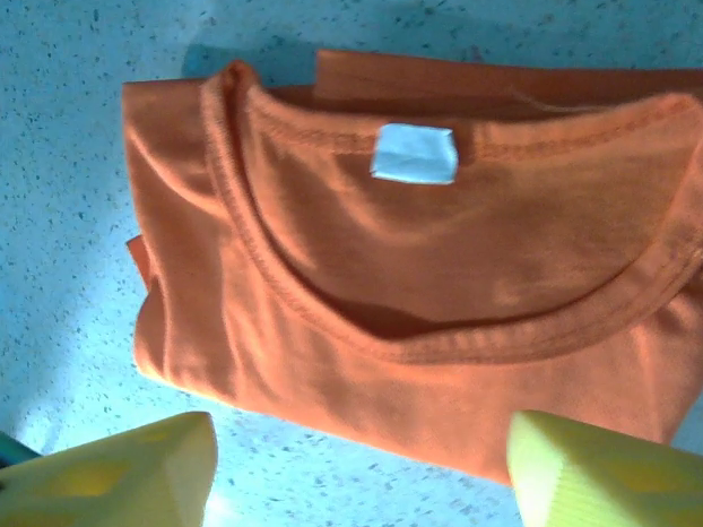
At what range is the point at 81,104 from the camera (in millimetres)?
237

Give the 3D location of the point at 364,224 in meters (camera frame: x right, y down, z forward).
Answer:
(0.004, -0.013, 0.152)

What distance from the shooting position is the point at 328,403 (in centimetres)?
18.1

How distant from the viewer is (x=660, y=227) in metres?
0.127

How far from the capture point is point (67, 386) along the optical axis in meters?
0.294

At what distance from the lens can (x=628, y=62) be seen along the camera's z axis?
0.460 ft

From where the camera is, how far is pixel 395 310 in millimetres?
157

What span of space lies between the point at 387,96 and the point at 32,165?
233 millimetres

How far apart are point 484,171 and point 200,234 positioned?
0.119 metres

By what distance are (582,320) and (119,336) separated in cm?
24.7

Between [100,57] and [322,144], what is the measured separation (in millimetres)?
155

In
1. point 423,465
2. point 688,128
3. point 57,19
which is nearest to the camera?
point 688,128

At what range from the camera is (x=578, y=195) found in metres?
0.132

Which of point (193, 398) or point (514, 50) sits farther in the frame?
point (193, 398)

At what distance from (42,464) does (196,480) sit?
0.026m

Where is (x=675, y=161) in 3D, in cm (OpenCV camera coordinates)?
(8.9, -2.8, 12.0)

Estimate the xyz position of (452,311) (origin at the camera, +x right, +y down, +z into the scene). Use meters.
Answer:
(0.035, 0.017, 0.152)

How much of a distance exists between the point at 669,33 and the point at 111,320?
0.292m

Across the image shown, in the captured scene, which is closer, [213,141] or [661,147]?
[661,147]

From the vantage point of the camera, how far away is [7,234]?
0.285 m

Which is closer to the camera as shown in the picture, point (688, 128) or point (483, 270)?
point (688, 128)

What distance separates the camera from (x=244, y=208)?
170 mm

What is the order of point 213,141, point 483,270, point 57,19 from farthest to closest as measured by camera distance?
point 57,19 > point 213,141 > point 483,270
